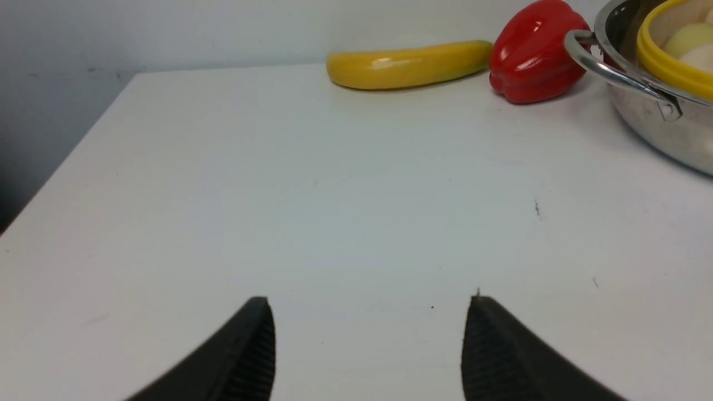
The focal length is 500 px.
<question>distance camera the red pepper seen at x=534, y=53
In cm, please. Round it. Reply in plain English.</question>
<answer>It's about 42 cm away.</answer>
<question>Any idea how far the red pepper seen at x=534, y=53 is from pixel x=630, y=204, in cm? Round it. Reply in plain English.</question>
<answer>Roughly 15 cm in a straight line.</answer>
<question>What's the distance to pixel x=633, y=224 from the camera position, in cm? Round it. Reply in plain English.</question>
<answer>About 33 cm.</answer>
